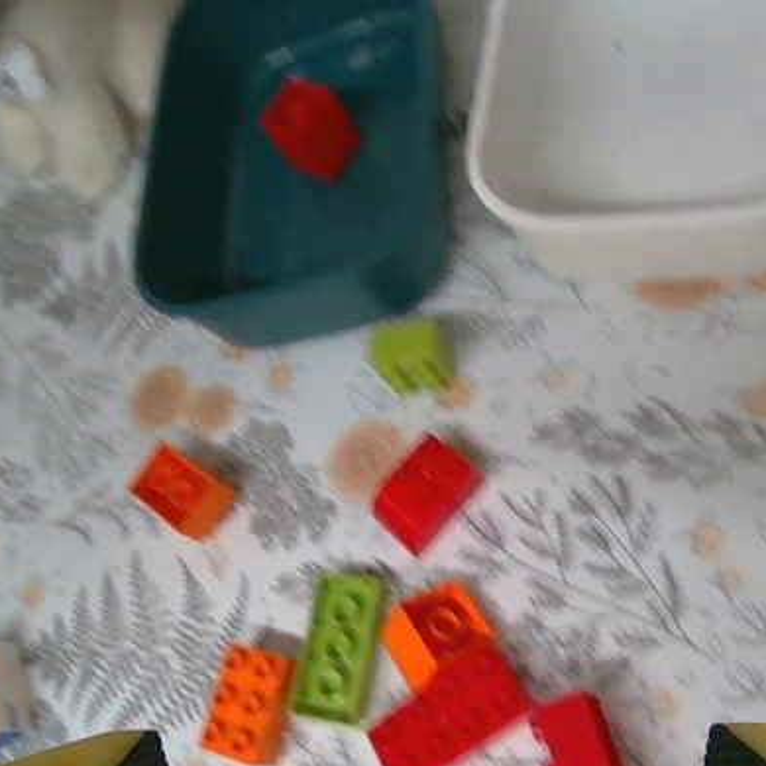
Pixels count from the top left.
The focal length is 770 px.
The longest side of the long green lego at (340, 645) is approximately 6.5 cm.
The image puts the long green lego at (340, 645) at a depth of 34.1 cm.
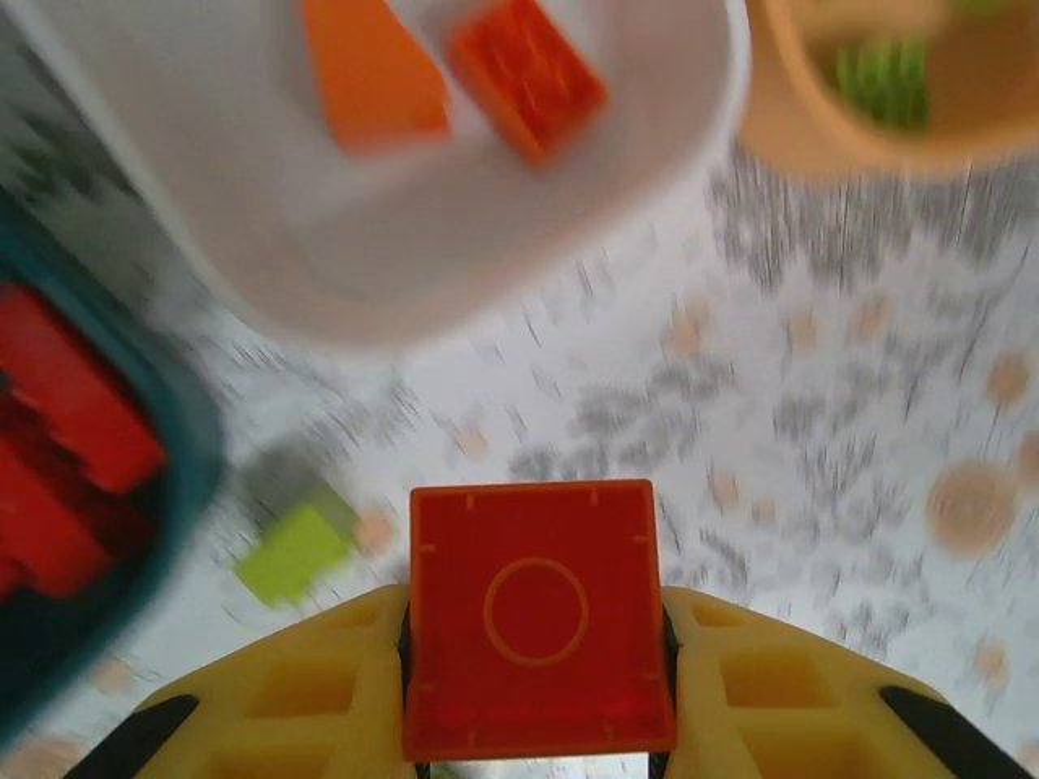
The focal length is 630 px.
The longest side of the small light green brick at (296, 549) is approximately 4.0 cm.
The image puts the dark teal plastic bin at (182, 463) at a depth of 15.8 cm.
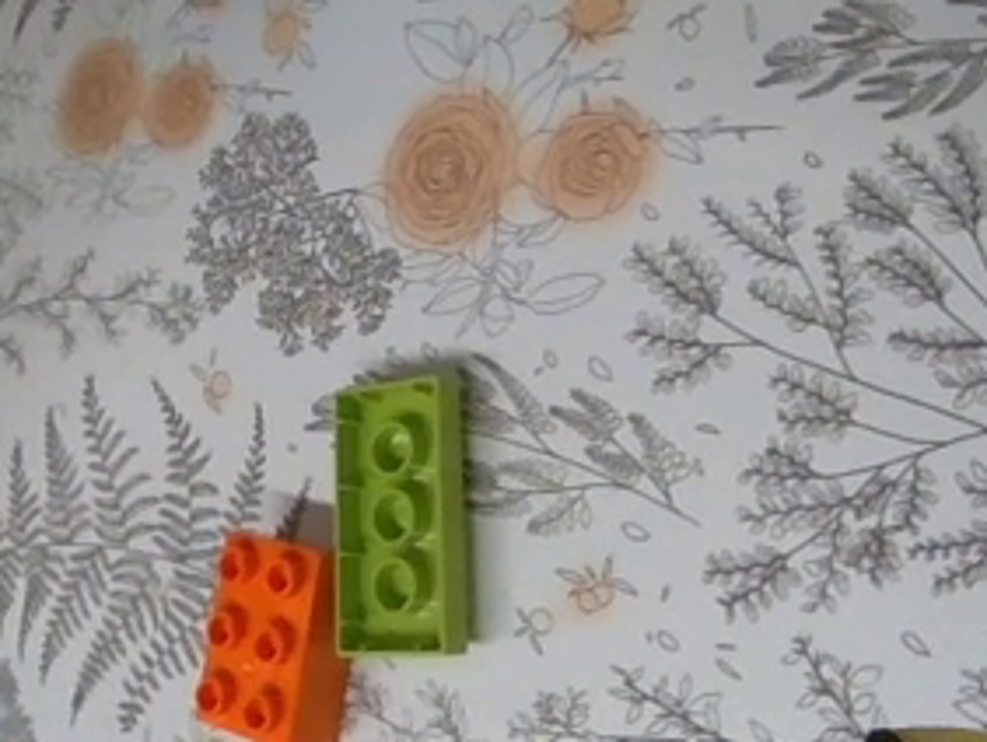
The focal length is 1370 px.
The longest side of the green lego at (404, 512) is approximately 6.5 cm.
The image puts the green lego at (404, 512) at a depth of 32.7 cm.
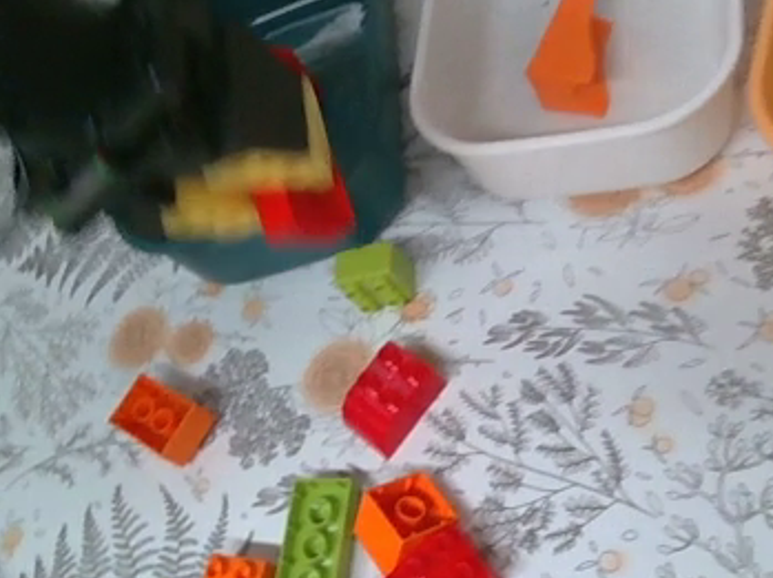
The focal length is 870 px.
The image puts the green brick at (373, 275) at a depth of 43.5 cm.
